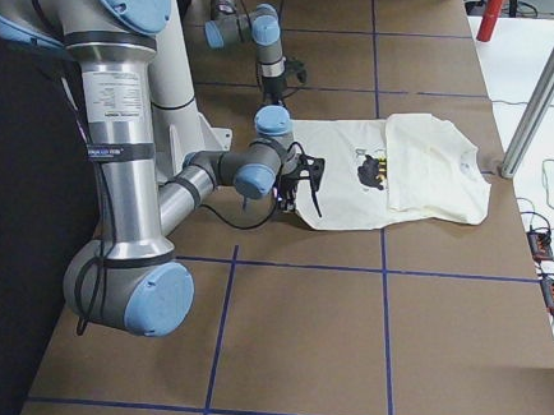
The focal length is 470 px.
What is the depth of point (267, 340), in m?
1.119
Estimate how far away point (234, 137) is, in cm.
153.4
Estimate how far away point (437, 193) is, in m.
1.392
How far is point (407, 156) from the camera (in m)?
1.487
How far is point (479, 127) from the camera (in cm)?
158.3
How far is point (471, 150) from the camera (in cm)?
150.5
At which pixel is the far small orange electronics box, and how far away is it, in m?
(539, 241), 1.382 m
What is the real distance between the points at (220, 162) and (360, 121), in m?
0.757
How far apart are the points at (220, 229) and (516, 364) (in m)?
0.827
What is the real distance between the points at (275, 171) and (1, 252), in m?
0.593
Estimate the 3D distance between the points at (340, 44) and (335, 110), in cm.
43.2
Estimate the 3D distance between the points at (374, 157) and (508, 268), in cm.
53.3
